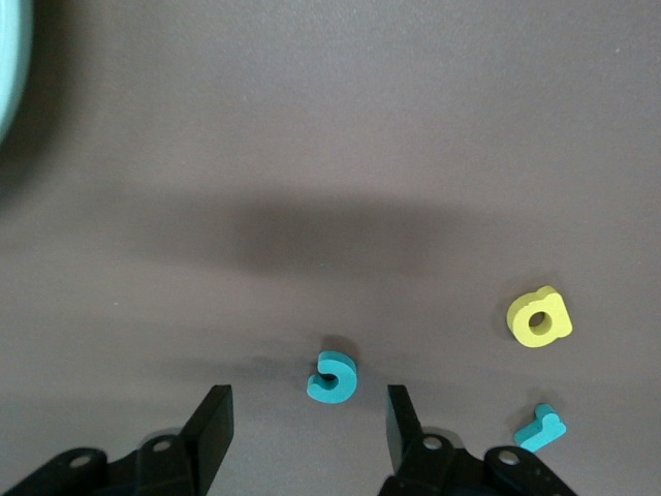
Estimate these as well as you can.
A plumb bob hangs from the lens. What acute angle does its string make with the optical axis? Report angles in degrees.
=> 19 deg
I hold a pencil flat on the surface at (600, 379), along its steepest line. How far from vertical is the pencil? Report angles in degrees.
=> 90 deg
